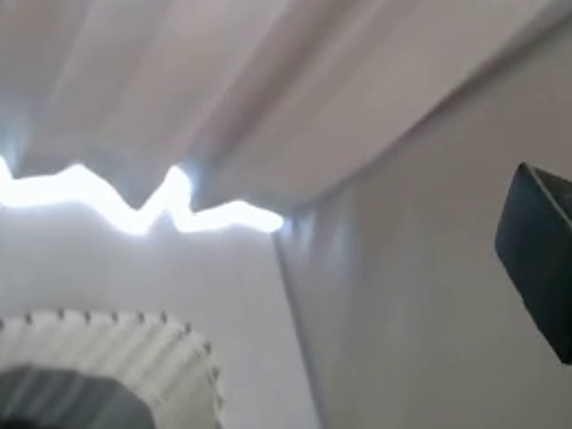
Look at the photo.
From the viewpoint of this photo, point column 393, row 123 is 1384 millimeters away.
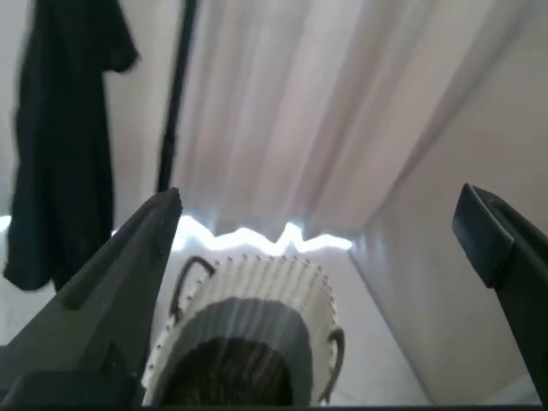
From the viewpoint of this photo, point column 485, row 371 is 1101 millimeters away.
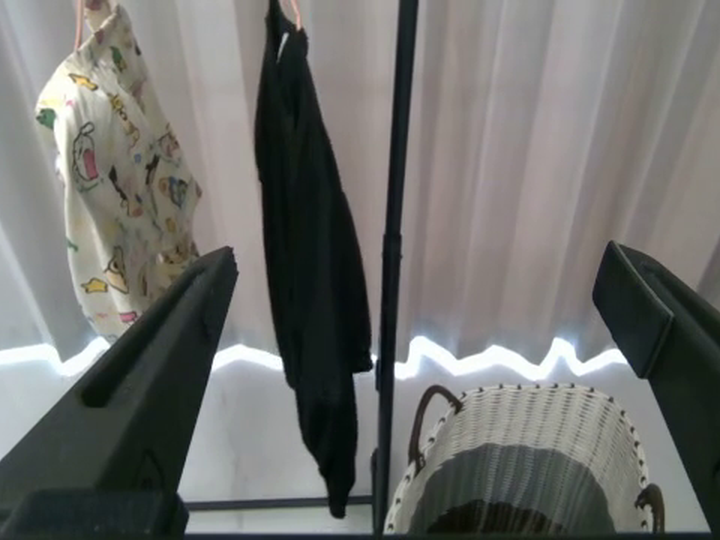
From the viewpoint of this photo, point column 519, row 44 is 960 millimeters away.
